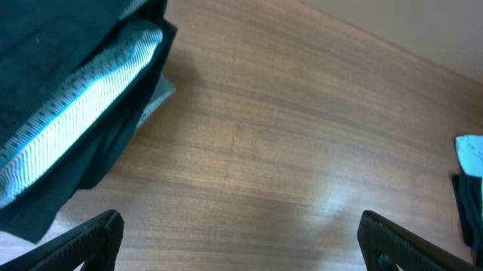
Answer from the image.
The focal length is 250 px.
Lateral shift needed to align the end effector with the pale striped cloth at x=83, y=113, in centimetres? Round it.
Just about 12 cm to the left.
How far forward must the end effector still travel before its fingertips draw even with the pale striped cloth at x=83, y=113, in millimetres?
That'd be 100 mm.
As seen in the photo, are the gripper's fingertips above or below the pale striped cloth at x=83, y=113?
The gripper's fingertips appear below the pale striped cloth at x=83, y=113 in the photo.
